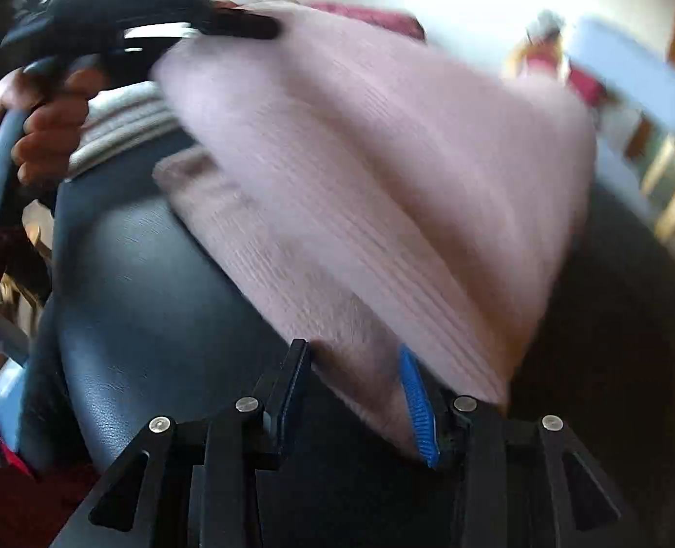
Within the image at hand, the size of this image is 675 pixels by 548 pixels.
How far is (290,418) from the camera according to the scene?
0.265 ft

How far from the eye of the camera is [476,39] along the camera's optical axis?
5.374ft

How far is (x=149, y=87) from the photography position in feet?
0.788

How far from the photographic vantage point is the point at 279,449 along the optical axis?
0.067 m

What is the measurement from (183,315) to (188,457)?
10.3cm

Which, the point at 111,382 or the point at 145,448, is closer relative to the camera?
the point at 145,448

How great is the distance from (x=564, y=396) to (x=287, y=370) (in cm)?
16.7

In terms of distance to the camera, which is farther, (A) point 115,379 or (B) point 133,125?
(B) point 133,125

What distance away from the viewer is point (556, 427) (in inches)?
2.35

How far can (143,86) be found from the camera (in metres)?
0.235

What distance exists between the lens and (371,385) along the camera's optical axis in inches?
4.88

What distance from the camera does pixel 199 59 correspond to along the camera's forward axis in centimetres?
13.5

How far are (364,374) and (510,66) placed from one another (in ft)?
2.437

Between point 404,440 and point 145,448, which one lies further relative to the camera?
point 404,440

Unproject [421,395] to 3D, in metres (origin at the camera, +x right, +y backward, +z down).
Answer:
(0.026, -0.085, 0.038)

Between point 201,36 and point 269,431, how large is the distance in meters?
0.227

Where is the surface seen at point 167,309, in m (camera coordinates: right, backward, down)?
(-0.100, -0.155, 0.021)

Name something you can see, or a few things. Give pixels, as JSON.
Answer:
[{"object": "pink garment", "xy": [368, 179]}]
